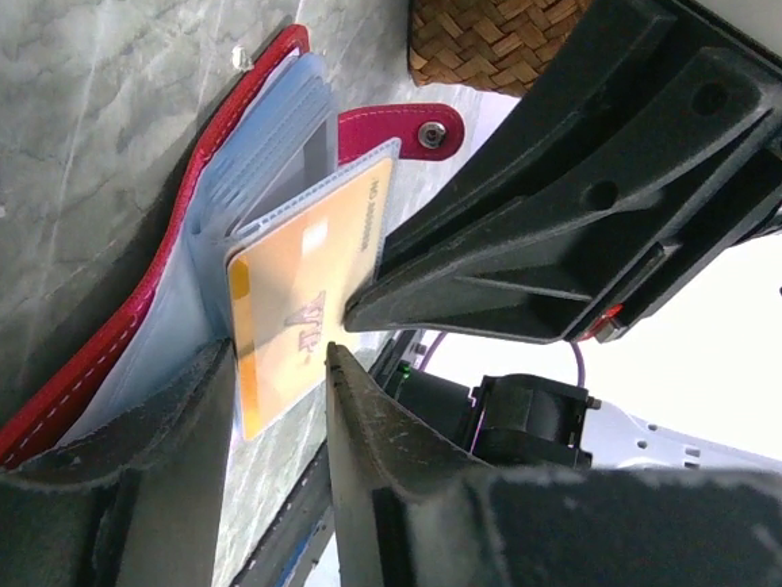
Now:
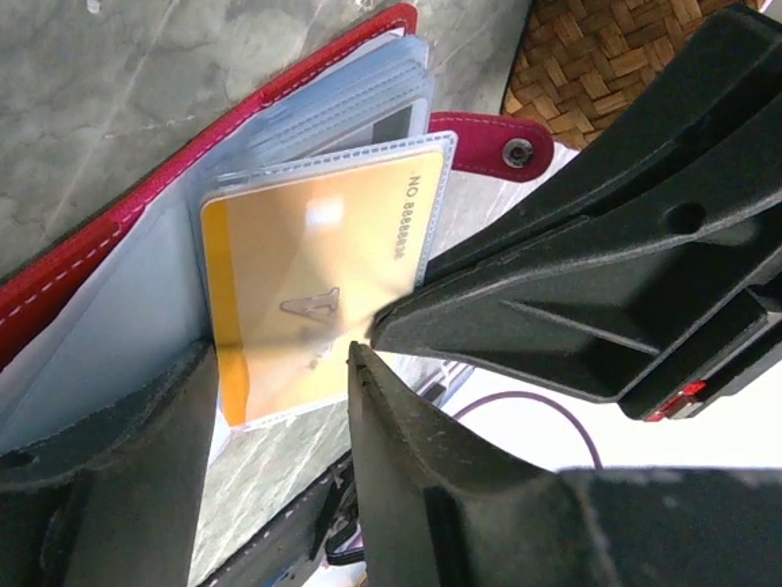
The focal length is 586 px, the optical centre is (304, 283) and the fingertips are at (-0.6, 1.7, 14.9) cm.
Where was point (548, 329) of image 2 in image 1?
[496, 292]
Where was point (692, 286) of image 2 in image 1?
[614, 243]
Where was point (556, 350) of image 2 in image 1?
[506, 306]
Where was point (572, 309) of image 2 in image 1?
[515, 273]
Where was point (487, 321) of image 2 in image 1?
[443, 294]
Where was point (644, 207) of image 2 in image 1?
[566, 187]
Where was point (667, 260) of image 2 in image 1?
[591, 225]
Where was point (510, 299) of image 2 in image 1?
[461, 275]
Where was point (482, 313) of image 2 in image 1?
[438, 289]
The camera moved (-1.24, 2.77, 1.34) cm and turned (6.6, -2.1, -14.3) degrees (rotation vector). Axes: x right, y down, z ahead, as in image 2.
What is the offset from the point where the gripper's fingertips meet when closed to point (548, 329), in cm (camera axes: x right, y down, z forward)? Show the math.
Match in image 1: (496, 292)
Lens distortion: small
Corrected for the turn = (496, 292) rotated by (-6.6, 2.1, 14.3) degrees = (506, 411)
Shift in y = 411 - 329 = 82 px
Pixels from centre = 411 - 283 = 128 px
Depth = (focal length × move down - pixels from centre × move ahead) / shift = (586 × 2.77 - 128 × 1.34) / 82 = (1623.22 - 171.52) / 82 = 1451.7 / 82 = 17.7 cm
Right of the camera = (x - centre x) × depth / focal length = (548 - 304) × 17.7 / 586 = 7.4 cm
Down from the camera = (y - centre y) × depth / focal length = (329 - 283) × 17.7 / 586 = 1.4 cm
Offset = (right, down, depth) - fingertips = (7.4, 1.4, 17.7) - (-0.6, 1.7, 14.9) = (8.0, -0.3, 2.8) cm
Between the fingers? no
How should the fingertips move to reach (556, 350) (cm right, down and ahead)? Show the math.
Match in image 1: (506, 306)
Lens distortion: small
Corrected for the turn = (506, 306) rotated by (-6.6, 2.1, 14.3) degrees = (513, 428)
Shift in y = 428 - 350 = 78 px
Pixels from centre = 428 - 283 = 145 px
Depth = (focal length × move down - pixels from centre × move ahead) / shift = (586 × 2.77 - 145 × 1.34) / 78 = (1623.22 - 194.3) / 78 = 1428.92 / 78 = 18.3 cm
Right of the camera = (x - centre x) × depth / focal length = (556 - 304) × 18.3 / 586 = 7.9 cm
Down from the camera = (y - centre y) × depth / focal length = (350 - 283) × 18.3 / 586 = 2.1 cm
Offset = (right, down, depth) - fingertips = (7.9, 2.1, 18.3) - (-0.6, 1.7, 14.9) = (8.5, 0.4, 3.4) cm
Between the fingers? no
